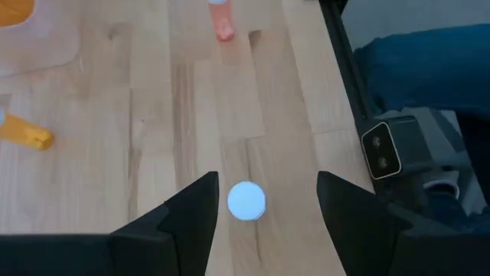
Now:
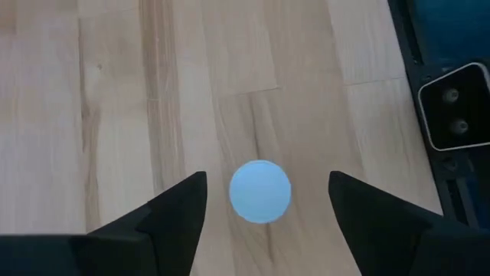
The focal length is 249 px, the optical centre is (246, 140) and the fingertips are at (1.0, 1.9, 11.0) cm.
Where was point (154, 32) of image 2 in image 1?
[180, 98]
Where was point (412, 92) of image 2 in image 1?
[359, 138]
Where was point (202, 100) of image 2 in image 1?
[212, 143]
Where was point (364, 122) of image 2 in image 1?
[326, 159]
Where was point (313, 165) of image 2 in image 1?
[289, 188]
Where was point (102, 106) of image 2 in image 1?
[143, 148]
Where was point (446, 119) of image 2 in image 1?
[377, 158]
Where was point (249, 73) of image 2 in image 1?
[246, 125]
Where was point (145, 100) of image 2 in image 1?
[172, 144]
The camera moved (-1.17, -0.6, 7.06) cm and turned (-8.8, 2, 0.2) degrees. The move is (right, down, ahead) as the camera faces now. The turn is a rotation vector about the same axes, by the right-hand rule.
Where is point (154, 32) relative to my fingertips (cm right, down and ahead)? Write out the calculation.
Same point in image 1: (180, 98)
Lens distortion: small
Without the rotation = (180, 98) rotated by (8.8, -2, -0.2) degrees = (168, 57)
Parallax in y = 57 − 32 = 25 px
Pixels from centre = 57 − 140 = -83 px
Depth = (focal length × move down − pixels from centre × move ahead) ÷ parallax = (249 × (-0.6) − (-83) × 7.06) ÷ 25 = (-149.4 − (-585.98)) ÷ 25 = 436.58 ÷ 25 = 17.5 cm
Right of the camera ≈ -6.6 cm
Down from the camera ≈ -7.7 cm
Offset = (right, down, depth) − fingertips = (-6.6, -7.7, 17.5) − (1.0, 1.9, 11.0) = (-7.6, -9.6, 6.5) cm
Between the fingers? no
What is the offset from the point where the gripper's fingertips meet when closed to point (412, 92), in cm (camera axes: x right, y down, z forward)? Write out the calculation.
Same point in image 1: (359, 138)
Lens distortion: small
Without the rotation = (359, 138) rotated by (8.8, -2, -0.2) degrees = (350, 99)
Parallax in x = 350 − 412 = -62 px
Pixels from centre = 350 − 246 = 104 px
Depth = (focal length × move right − pixels from centre × move ahead) ÷ parallax = (249 × (-1.17) − 104 × 7.06) ÷ (-62) = (-291.33 − 734.24) ÷ (-62) = -1025.57 ÷ (-62) = 16.5 cm
Right of the camera ≈ 11.1 cm
Down from the camera ≈ -3.3 cm
Offset = (right, down, depth) − fingertips = (11.1, -3.3, 16.5) − (1.0, 1.9, 11.0) = (10.1, -5.2, 5.5) cm
Between the fingers? no
